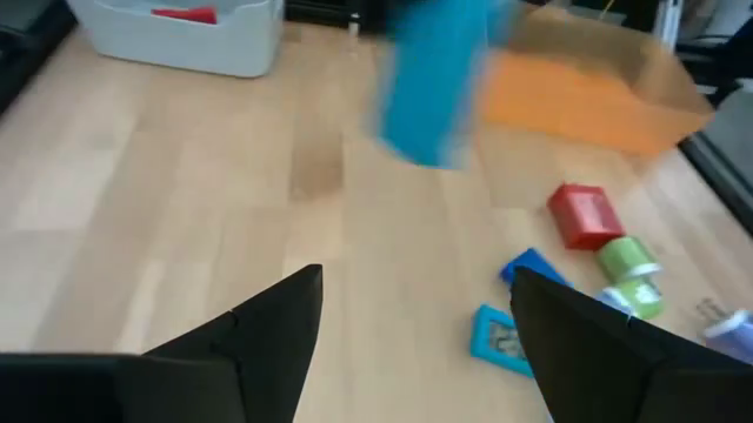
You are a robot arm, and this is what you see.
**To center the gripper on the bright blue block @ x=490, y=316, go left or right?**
right

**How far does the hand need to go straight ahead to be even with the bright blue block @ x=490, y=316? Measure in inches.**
5.2

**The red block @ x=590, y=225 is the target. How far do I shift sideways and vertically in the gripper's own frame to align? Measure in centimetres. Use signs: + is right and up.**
[+16.9, -6.3]

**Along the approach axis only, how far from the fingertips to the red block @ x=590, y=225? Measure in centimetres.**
20.7

